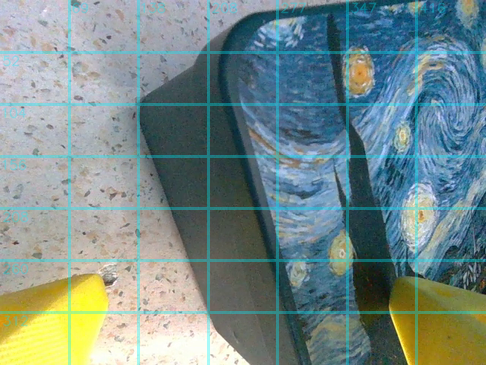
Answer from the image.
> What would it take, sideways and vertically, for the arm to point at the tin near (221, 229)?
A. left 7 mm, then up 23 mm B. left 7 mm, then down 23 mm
A. left 7 mm, then up 23 mm
